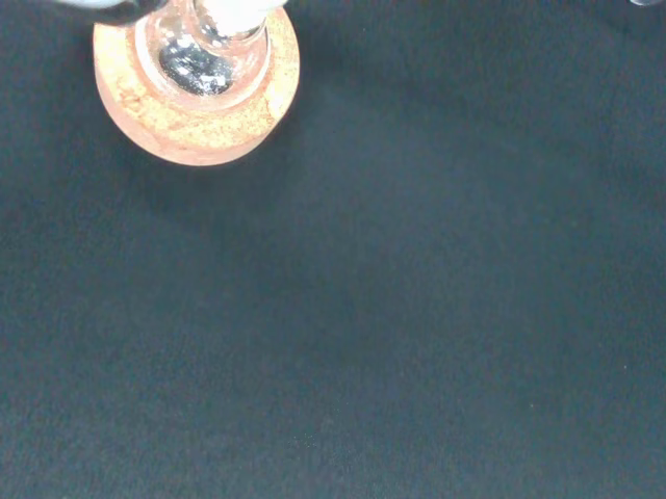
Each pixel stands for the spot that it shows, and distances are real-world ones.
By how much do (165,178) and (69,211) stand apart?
0.04 meters

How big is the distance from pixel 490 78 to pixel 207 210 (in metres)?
0.16

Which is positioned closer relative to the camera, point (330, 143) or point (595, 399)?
point (330, 143)

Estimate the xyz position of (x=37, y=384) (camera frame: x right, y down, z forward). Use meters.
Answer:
(-0.112, 0.050, 0.242)

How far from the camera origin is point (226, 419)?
0.26 meters

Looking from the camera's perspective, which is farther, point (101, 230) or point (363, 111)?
point (363, 111)

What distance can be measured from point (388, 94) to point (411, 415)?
153 millimetres

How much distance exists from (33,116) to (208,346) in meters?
0.11

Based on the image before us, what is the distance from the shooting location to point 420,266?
304 mm

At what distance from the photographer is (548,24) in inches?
13.64

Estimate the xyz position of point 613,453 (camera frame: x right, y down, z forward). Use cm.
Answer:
(14.3, 10.5, 33.2)

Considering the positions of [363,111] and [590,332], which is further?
[590,332]

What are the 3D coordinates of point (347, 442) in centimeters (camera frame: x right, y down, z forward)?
(0.5, 8.5, 28.2)

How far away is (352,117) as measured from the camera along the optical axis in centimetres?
29.9

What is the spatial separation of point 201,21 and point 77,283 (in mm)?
112

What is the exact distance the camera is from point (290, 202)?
284mm

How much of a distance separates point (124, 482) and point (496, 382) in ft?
0.57

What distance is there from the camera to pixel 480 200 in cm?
32.0

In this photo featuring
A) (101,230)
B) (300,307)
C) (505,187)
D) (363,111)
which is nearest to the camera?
(101,230)

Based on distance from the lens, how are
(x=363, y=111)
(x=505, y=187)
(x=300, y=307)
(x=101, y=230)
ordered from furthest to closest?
(x=505, y=187)
(x=363, y=111)
(x=300, y=307)
(x=101, y=230)

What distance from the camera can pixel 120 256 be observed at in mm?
257

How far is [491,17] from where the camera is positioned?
33.4 centimetres

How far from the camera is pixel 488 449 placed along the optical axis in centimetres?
30.6
